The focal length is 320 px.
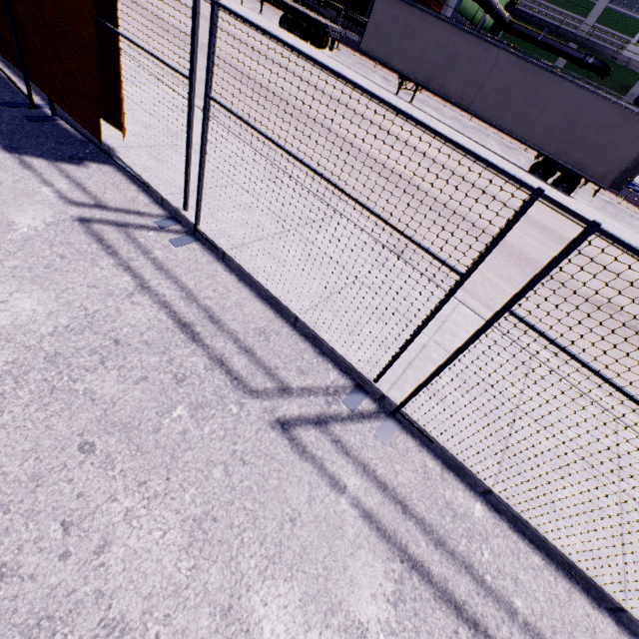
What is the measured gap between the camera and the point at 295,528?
2312mm

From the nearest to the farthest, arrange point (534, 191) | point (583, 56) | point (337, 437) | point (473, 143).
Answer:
point (534, 191)
point (337, 437)
point (473, 143)
point (583, 56)

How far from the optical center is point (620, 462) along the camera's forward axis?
3.74 m

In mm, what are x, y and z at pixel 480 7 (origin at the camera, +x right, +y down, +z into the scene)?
(14407, -27878, 28547)

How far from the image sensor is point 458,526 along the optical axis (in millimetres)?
2730

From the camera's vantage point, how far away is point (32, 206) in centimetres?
351

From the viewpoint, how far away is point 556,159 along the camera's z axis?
15.2 meters

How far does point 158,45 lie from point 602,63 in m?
44.1

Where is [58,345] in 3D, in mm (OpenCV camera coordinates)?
(-2131, 216, 2607)

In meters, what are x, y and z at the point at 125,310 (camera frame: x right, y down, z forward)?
(-1.85, -0.09, 3.04)

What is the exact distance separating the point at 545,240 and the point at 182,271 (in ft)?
34.3

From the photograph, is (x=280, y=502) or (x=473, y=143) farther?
(x=473, y=143)

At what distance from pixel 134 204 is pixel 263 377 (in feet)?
9.68

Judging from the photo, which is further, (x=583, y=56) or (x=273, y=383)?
(x=583, y=56)

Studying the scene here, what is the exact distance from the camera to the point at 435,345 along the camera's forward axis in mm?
4027

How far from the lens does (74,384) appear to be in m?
2.45

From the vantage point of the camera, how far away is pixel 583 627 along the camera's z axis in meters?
2.53

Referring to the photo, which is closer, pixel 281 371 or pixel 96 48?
pixel 281 371

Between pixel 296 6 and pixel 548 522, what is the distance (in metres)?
27.8

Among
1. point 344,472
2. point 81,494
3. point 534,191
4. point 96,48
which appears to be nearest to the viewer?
point 534,191

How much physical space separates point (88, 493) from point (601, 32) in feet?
174

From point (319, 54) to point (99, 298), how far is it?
67.7 feet

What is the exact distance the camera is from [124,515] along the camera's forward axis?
2.04m
